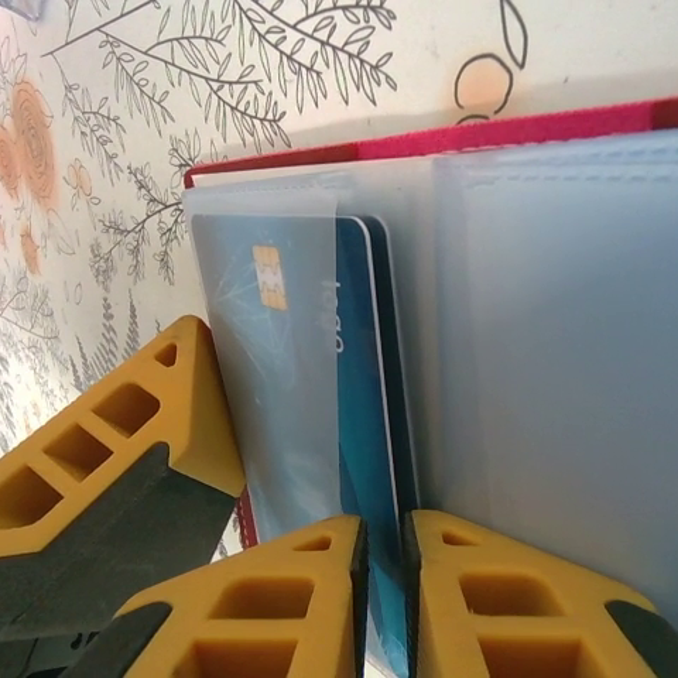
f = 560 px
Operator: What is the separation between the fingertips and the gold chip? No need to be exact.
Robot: 2 inches
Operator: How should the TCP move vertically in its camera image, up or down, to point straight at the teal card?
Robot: up
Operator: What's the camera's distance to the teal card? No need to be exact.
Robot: 4 inches
